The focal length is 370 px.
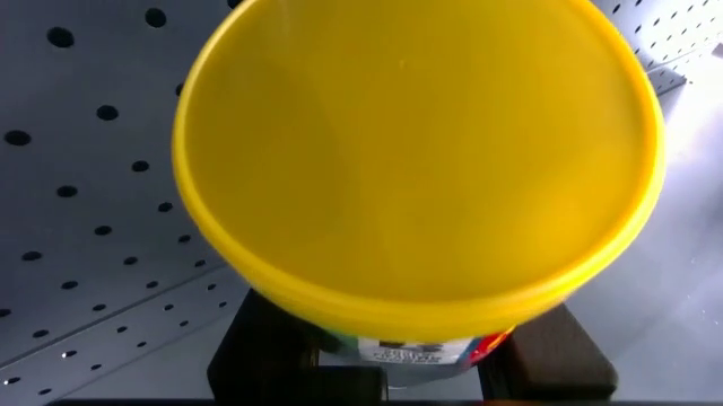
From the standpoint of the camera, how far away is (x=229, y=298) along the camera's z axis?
23.5 centimetres

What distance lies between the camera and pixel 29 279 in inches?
6.33

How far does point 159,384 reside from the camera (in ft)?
0.688

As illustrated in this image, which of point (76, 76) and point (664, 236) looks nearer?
point (76, 76)

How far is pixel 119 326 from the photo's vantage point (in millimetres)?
202

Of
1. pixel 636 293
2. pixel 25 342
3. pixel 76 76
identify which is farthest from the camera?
pixel 636 293

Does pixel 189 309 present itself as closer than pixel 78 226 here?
No

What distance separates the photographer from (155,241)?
18.3 cm

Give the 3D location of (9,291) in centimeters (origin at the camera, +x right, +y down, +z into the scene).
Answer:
(-15.6, 3.8, 15.9)

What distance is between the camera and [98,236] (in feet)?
0.542

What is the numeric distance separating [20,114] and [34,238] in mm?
56

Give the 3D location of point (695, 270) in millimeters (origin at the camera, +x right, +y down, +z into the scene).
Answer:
(234, 45, 257)

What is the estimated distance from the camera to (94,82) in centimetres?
12.9

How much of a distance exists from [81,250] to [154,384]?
9.4cm

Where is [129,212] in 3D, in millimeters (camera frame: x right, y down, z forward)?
(-107, 3, 166)

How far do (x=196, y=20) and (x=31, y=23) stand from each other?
48 mm

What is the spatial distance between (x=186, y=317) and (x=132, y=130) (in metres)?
0.127

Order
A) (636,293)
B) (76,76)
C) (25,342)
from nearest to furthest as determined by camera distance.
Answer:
(76,76) → (25,342) → (636,293)

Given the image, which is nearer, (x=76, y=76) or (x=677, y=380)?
(x=76, y=76)

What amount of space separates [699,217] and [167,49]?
1.239ft

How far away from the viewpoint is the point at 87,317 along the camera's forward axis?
189mm

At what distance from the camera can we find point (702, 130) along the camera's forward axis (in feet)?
1.180
